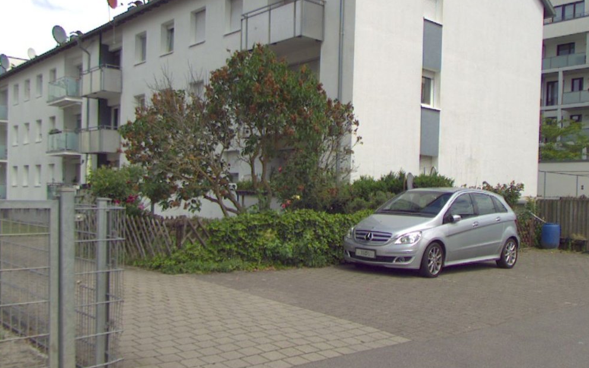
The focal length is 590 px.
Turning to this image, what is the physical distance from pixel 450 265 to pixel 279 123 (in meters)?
4.47

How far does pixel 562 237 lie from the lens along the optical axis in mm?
16932

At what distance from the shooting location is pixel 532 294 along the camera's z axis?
8.74 m

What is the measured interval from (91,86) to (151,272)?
69.3 ft

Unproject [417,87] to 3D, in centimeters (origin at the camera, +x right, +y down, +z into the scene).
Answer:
(383, -290, 1875)

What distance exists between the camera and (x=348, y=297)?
25.5 feet

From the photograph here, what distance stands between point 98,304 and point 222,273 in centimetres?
275

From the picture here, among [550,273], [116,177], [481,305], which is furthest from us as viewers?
[116,177]

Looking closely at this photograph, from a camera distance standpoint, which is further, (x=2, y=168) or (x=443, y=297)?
(x=2, y=168)

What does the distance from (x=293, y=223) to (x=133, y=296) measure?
410 cm

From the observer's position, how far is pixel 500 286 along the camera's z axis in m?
9.33

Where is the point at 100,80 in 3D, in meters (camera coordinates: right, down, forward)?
(-8.98, -4.60, 27.26)

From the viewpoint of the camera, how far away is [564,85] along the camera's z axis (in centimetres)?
4713

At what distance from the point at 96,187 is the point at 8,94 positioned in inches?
1210

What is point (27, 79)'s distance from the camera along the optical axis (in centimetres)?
3873

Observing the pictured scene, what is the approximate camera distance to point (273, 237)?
34.7 ft

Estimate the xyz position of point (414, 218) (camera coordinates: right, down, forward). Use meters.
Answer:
(2.10, 0.58, 10.45)

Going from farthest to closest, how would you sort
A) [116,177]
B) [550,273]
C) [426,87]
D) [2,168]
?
1. [2,168]
2. [426,87]
3. [116,177]
4. [550,273]

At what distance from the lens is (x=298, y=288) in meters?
8.23

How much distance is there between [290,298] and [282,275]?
1.89 meters

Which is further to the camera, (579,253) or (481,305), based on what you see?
(579,253)

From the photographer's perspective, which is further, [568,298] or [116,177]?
[116,177]

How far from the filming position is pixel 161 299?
23.1 ft
